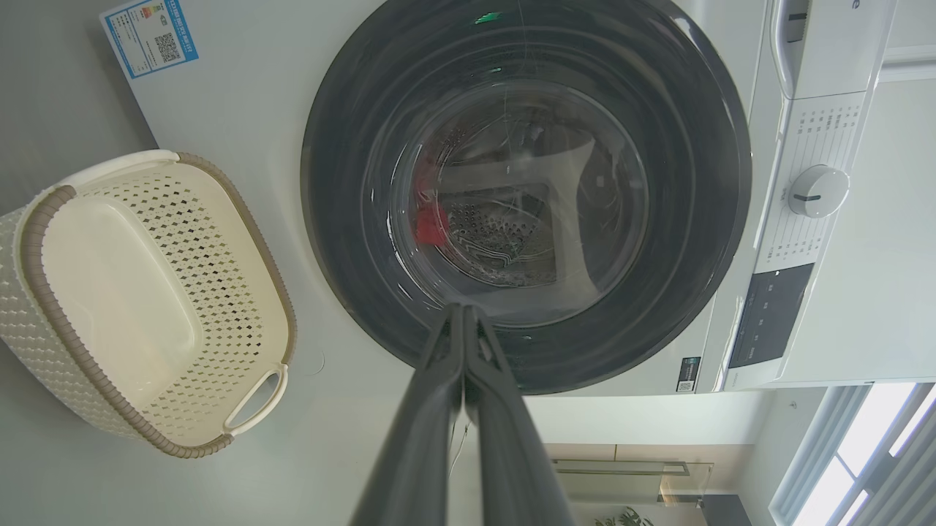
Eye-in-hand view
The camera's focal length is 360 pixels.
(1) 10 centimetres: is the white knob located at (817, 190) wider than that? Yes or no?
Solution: No.
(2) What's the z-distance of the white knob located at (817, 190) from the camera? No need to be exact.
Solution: 33 centimetres.
